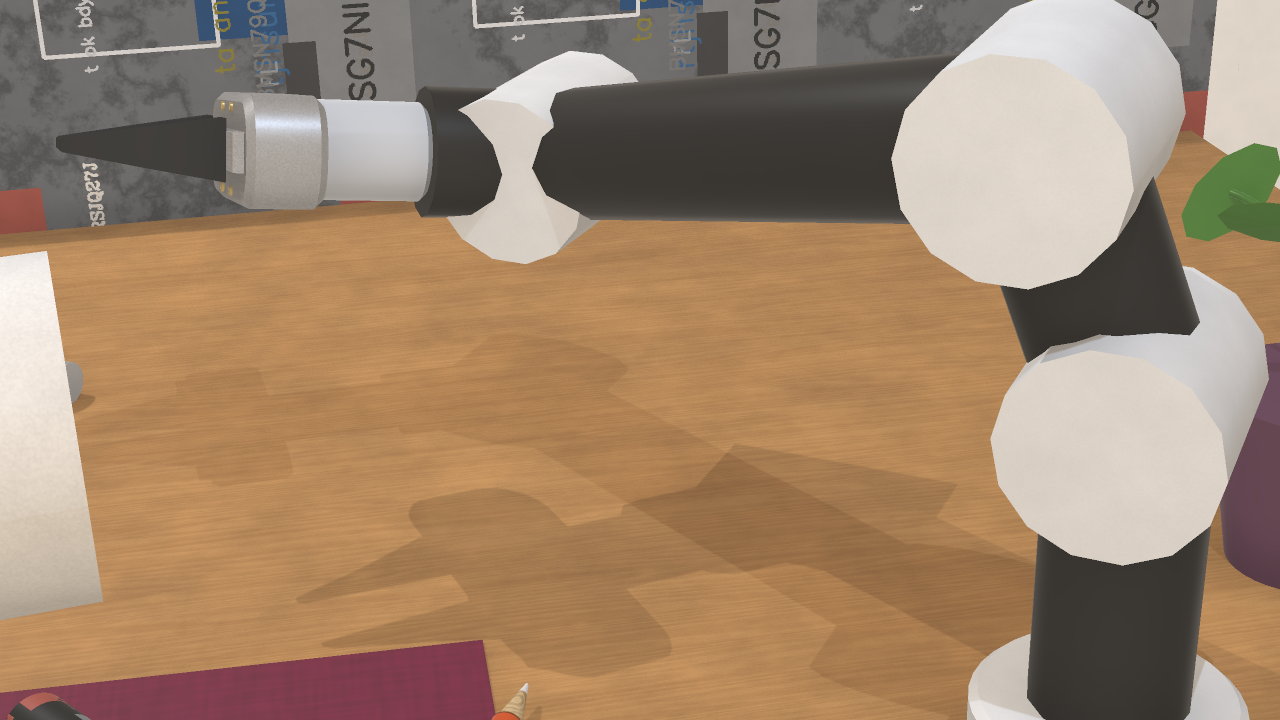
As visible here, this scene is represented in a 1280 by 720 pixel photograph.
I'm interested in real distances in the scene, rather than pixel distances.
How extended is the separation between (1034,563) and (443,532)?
1.042 ft

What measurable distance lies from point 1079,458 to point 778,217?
198 millimetres

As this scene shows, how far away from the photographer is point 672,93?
0.929m

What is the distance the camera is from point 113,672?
3.104 feet

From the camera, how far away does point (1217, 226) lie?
99.9 centimetres

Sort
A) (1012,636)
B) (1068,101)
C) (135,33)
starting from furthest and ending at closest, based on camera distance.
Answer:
(135,33) → (1012,636) → (1068,101)

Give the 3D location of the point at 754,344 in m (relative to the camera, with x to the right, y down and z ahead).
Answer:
(0.075, -0.010, 1.283)

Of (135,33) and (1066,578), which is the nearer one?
(1066,578)

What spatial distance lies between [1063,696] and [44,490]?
1.797ft

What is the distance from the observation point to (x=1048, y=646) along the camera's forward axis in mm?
819

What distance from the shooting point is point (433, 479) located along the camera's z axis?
44.12 inches

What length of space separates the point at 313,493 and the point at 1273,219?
21.24 inches

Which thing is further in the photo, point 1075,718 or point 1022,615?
point 1022,615

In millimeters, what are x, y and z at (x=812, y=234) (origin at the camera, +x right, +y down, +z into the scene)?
(130, -94, 1464)

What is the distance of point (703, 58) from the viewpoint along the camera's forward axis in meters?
1.558

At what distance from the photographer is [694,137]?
0.896 m

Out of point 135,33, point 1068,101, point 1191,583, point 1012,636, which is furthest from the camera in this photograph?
point 135,33

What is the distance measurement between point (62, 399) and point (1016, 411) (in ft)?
1.522

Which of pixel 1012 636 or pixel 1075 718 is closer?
pixel 1075 718

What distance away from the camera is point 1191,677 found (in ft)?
2.706

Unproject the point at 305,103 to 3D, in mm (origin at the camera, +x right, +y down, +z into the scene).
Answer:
(-165, -126, 959)

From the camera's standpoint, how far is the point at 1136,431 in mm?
740

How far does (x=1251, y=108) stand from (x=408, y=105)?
278.9 cm
